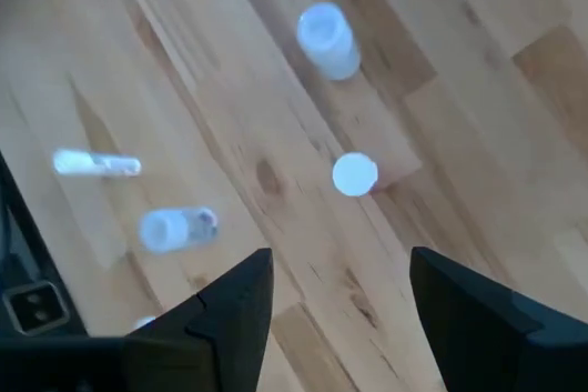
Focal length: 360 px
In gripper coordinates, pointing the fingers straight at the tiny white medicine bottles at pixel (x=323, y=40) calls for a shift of 0.5 centimeters left and 7.0 centimeters up.
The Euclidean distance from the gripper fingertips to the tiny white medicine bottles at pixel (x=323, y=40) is 16.3 centimeters.
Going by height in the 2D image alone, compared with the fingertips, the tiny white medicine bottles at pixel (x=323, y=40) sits higher.
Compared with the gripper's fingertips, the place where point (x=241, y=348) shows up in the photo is lower.
